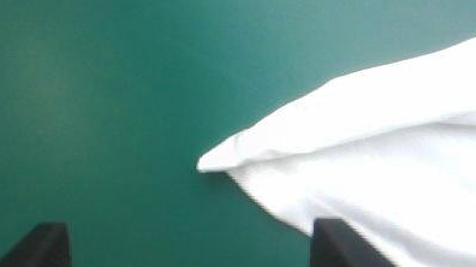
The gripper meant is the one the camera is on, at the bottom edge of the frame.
Prompt: Left/right offset of the white cloth at [439, 153] with respect to the end effector? A rough figure will do.
Response: 14 cm right

Prompt: How much does the wrist need to advance for the fingertips to be even with the white cloth at [439, 153]? A rough figure will do.
Response: about 19 cm

